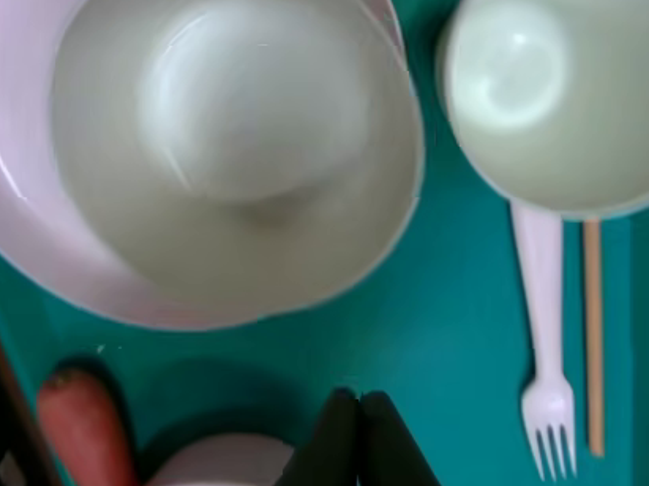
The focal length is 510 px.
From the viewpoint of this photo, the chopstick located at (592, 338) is two hundred thirty-one millimetres away.
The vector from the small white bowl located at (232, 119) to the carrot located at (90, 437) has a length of one hundred fifty-eight millimetres.
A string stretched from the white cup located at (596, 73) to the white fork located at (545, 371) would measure one hundred thirty-four millimetres.
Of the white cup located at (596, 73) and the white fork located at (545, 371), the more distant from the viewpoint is the white fork.
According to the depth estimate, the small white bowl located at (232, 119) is two hundred seven millimetres from the camera.
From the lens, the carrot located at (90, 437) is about two hundred forty-one millimetres away.
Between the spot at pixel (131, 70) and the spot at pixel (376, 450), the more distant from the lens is the spot at pixel (131, 70).
